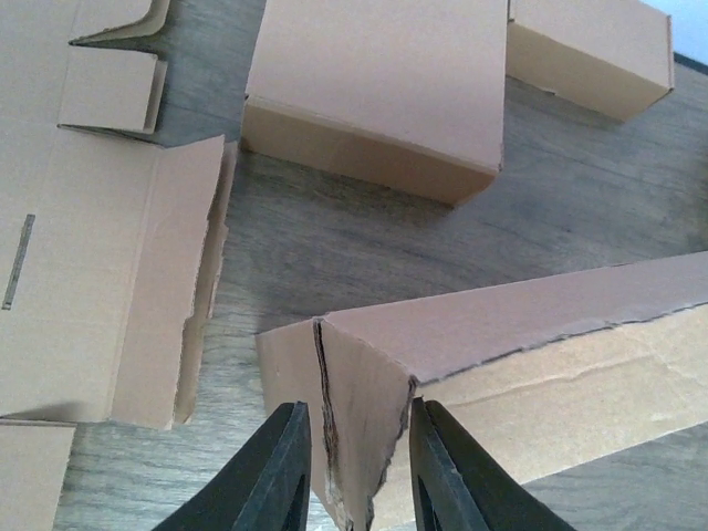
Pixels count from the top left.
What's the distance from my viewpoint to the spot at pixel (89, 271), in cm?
About 26.7 centimetres.

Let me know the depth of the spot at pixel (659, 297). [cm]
About 10.4 centimetres.

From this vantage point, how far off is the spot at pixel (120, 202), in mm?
About 281 millimetres.

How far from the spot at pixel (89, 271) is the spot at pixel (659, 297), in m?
About 0.291 metres.

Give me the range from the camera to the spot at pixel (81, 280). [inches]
About 10.4 inches.

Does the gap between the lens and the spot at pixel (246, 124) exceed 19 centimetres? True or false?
True.

